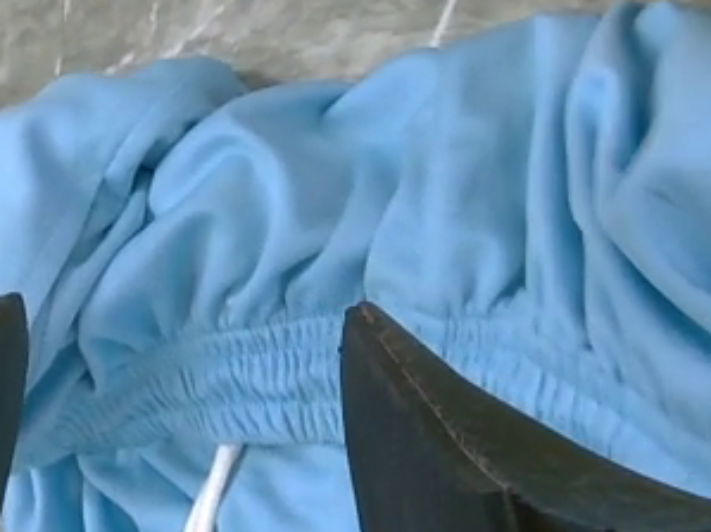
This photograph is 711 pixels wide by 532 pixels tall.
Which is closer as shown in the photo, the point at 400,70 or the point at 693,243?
the point at 693,243

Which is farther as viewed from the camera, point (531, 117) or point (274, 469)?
point (274, 469)

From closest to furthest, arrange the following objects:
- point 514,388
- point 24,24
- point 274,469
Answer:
point 514,388
point 274,469
point 24,24

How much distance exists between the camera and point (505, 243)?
28.5cm

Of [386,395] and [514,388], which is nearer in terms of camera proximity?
[386,395]

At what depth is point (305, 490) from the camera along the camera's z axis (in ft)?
1.105

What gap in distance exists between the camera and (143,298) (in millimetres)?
310

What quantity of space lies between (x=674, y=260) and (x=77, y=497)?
0.255 meters

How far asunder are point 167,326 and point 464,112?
0.124 metres

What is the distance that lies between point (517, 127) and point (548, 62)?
0.076 feet

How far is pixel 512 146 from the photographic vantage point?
0.299 meters

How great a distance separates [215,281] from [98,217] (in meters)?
0.049

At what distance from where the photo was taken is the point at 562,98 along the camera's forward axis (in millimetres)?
287

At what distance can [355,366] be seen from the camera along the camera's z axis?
0.134 meters

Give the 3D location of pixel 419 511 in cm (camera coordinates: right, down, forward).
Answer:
(0.6, 2.4, 9.4)

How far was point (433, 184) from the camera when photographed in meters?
0.294

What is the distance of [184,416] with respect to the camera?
13.79 inches

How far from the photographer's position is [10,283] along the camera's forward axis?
0.958ft

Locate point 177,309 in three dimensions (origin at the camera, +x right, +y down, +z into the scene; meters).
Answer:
(-0.062, 0.015, 0.321)

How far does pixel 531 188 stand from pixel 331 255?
65mm

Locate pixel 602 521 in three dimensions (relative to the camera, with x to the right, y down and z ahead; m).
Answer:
(0.017, 0.018, 0.070)

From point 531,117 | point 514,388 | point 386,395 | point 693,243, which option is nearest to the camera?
point 386,395

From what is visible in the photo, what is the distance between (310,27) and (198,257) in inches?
4.43
